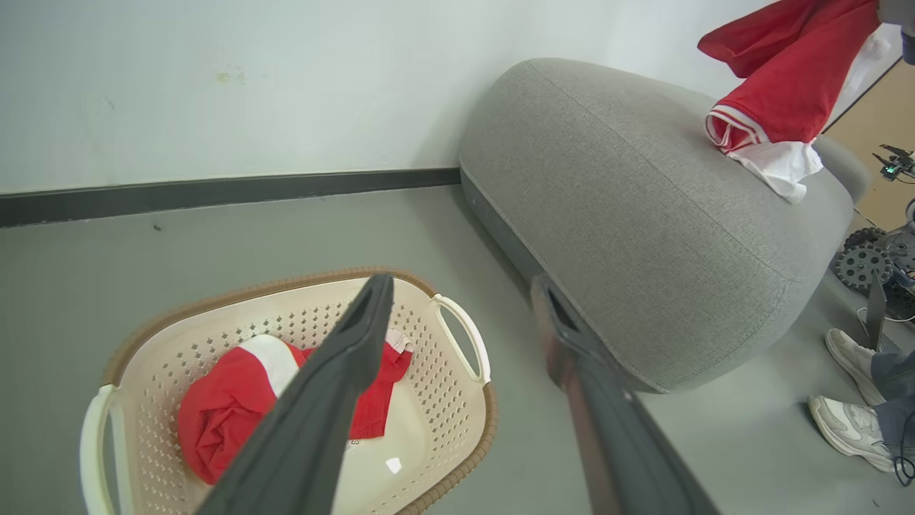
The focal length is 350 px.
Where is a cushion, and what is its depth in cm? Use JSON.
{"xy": [644, 201], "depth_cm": 42.9}
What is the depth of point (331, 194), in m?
0.634
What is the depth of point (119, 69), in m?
0.351
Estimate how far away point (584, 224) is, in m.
0.483
